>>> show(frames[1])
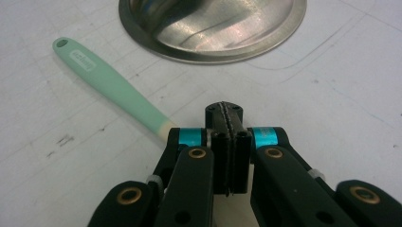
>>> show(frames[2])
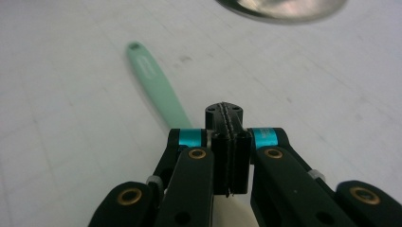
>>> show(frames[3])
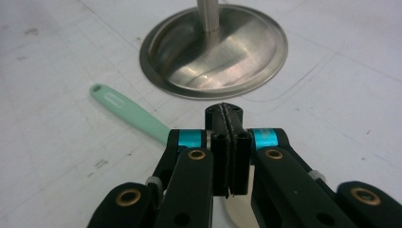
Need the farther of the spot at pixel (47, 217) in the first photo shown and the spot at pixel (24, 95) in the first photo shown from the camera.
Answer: the spot at pixel (24, 95) in the first photo shown
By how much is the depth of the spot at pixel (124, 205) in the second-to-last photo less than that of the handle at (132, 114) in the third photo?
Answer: 11.3 cm
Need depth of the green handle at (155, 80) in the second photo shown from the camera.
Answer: 14.8 cm
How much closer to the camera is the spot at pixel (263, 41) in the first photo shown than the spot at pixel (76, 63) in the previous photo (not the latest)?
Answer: 2.6 cm
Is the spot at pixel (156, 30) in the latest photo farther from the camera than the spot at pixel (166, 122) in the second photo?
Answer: yes
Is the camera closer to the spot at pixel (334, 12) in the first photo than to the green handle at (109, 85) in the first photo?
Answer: no
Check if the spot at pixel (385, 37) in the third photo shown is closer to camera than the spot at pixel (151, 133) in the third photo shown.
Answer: no
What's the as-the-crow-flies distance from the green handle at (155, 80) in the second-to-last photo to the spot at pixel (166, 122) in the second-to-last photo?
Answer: 3.6 cm
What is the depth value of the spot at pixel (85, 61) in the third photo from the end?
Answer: 13.2 cm
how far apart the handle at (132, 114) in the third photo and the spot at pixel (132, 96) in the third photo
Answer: 2.4 cm
